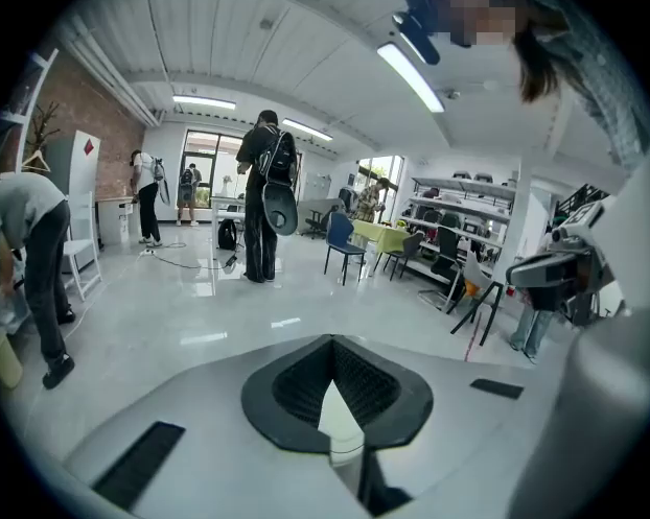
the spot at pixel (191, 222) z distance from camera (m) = 3.30
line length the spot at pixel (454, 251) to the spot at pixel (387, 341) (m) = 1.50
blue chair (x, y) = (343, 245)
